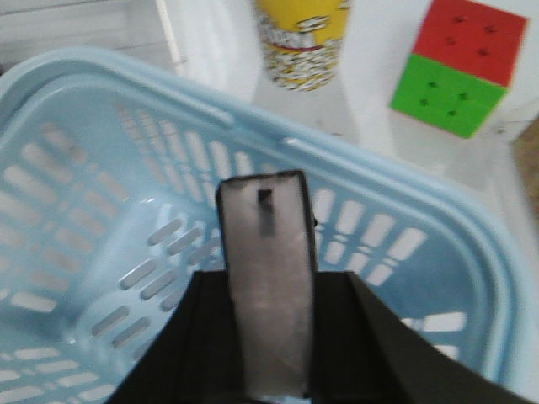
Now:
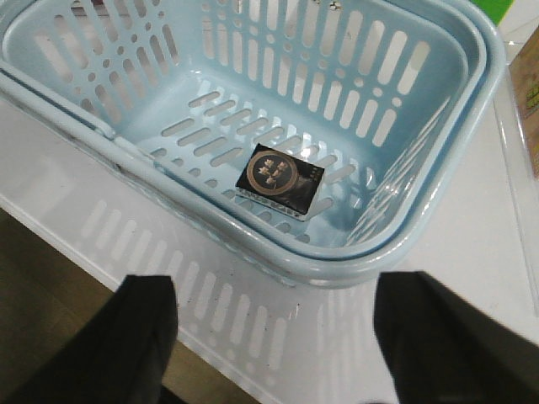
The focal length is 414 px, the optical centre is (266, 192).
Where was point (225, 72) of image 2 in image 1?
[185, 198]
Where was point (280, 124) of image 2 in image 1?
hidden
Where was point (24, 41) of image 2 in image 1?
out of view
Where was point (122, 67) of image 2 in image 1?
[55, 241]
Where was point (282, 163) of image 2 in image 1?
hidden
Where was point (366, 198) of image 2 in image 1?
hidden
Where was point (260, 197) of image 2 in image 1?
hidden
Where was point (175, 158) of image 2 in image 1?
[140, 318]
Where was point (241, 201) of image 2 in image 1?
hidden
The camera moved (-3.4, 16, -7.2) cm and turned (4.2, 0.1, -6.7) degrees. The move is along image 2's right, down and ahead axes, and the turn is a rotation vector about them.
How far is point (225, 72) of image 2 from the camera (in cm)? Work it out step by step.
Match in image 1: (185, 198)
Lens distortion: small
Corrected for the turn = (185, 198) rotated by (-4.2, -0.1, 6.7) degrees = (182, 219)
Parallax in y = 219 - 72 = 147 px
Pixels from centre = 219 - 192 = 27 px
Depth = (focal length · move down - pixels from centre · move ahead) / parallax = (414 · 16 - 27 · (-7.2)) / 147 = (6624 - (-194.4)) / 147 = 6818.4 / 147 = 46.4 cm
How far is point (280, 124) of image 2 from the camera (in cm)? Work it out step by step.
Match in image 1: hidden, so can't triangulate
Estimated depth ≈ 45.6 cm
